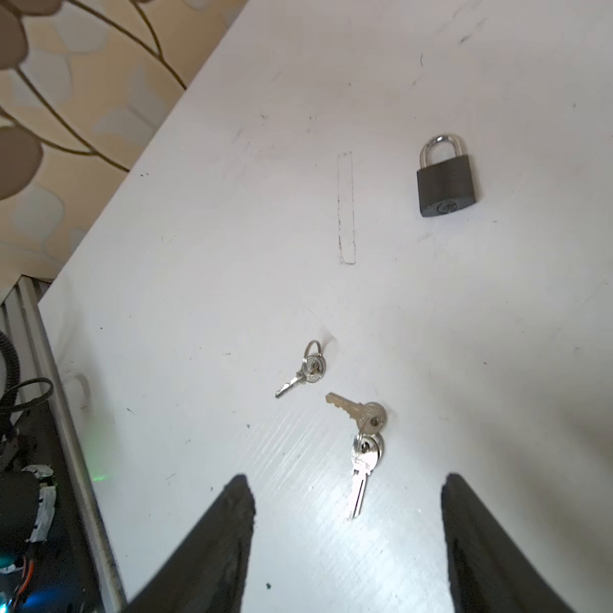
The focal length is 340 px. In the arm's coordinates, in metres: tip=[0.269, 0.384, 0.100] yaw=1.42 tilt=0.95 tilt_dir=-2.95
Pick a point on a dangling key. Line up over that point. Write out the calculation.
Dangling key: at (312, 364)
Where the gripper would land: (423, 477)
Offset right in the picture ≈ -0.065 m
Offset up in the picture ≈ 0.059 m
Picture right, in the arm's axes = (cos(yaw), sin(yaw)) = (cos(1.42), sin(1.42)) = (0.150, 0.989)
Picture up, in the arm's axes = (-sin(yaw), cos(yaw)) = (-0.989, 0.150)
Move = offset right × picture right + offset up × picture up = -0.065 × (0.150, 0.989) + 0.059 × (-0.989, 0.150) = (-0.068, -0.055) m
Target = tip + move = (0.269, 0.384) + (-0.068, -0.055) = (0.201, 0.329) m
Length of the move = √((-0.068)² + (-0.055)²) = 0.087 m
Lined up to begin with (within 0.02 m)? 0.087 ≥ 0.02, so no
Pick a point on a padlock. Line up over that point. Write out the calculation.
Padlock: at (445, 186)
Where the gripper would land: (423, 477)
Offset right in the picture ≈ 0.030 m
Offset up in the picture ≈ 0.146 m
Picture right, in the arm's axes = (cos(yaw), sin(yaw)) = (cos(1.42), sin(1.42)) = (0.150, 0.989)
Picture up, in the arm's axes = (-sin(yaw), cos(yaw)) = (-0.989, 0.150)
Move = offset right × picture right + offset up × picture up = 0.030 × (0.150, 0.989) + 0.146 × (-0.989, 0.150) = (-0.140, 0.052) m
Target = tip + move = (0.269, 0.384) + (-0.140, 0.052) = (0.129, 0.436) m
Length of the move = √((-0.140)² + 0.052²) = 0.149 m
Lined up to begin with (within 0.02 m)? 0.149 ≥ 0.02, so no
